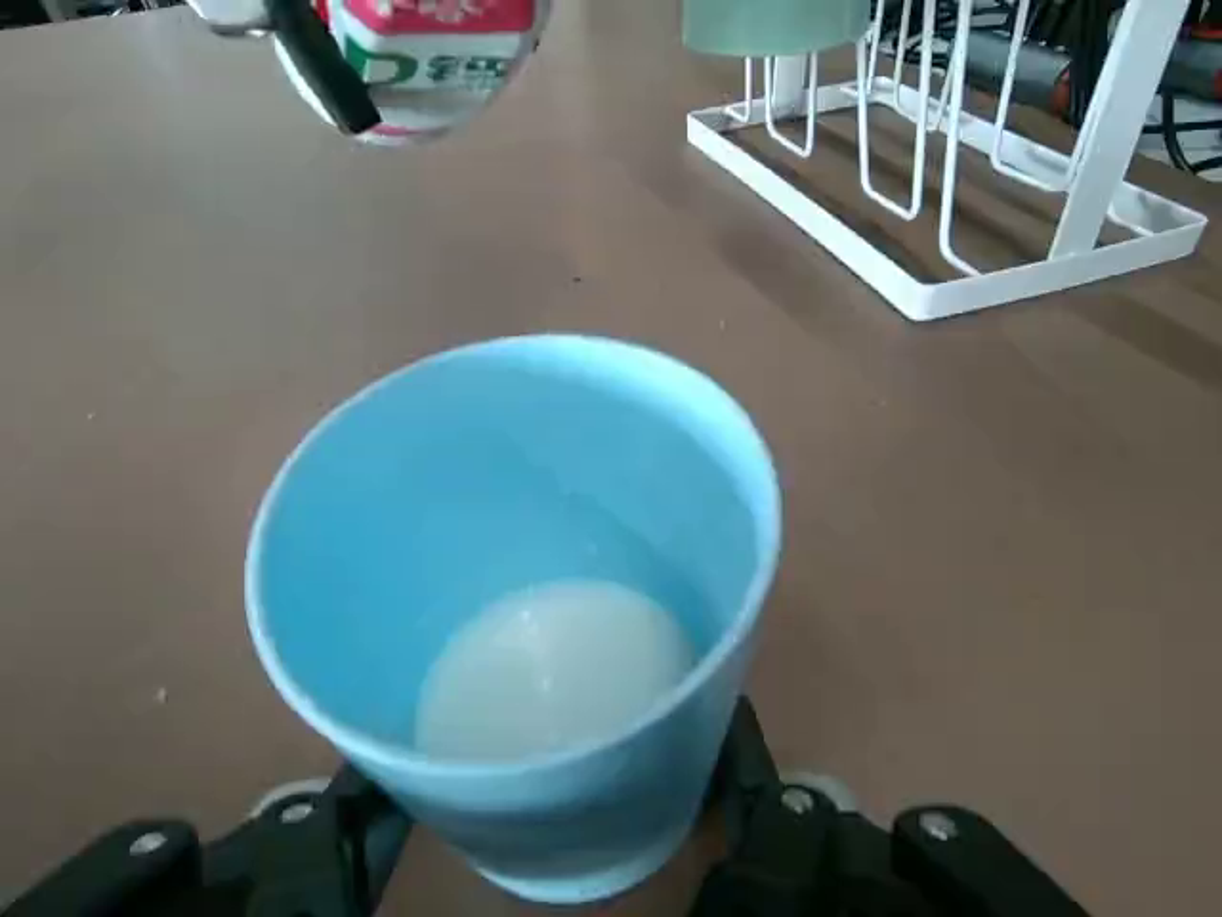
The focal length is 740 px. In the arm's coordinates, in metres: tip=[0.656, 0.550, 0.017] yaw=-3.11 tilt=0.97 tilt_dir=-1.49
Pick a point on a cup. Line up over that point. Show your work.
Cup: pixel (514, 556)
Spot straight below the gripper: (572, 720)
Offset right in the image ~ -0.010 m
Offset up in the image ~ 0.022 m
Image right, in the arm's axes = (cos(yaw), sin(yaw)) = (cos(-3.11), sin(-3.11)) = (-1.000, -0.032)
Image up, in the arm's axes = (-sin(yaw), cos(yaw)) = (0.032, -1.000)
Move = offset right * image right + offset up * image up = -0.010 * (-1.000, -0.032) + 0.022 * (0.032, -1.000) = (0.011, -0.022) m
Goal = tip + move = (0.656, 0.550) + (0.011, -0.022) = (0.667, 0.528) m
Distance to move = sqrt(0.011**2 + (-0.022)**2) = 0.025 m
Already lined up (within 0.02 m)? 0.025 >= 0.02, so no
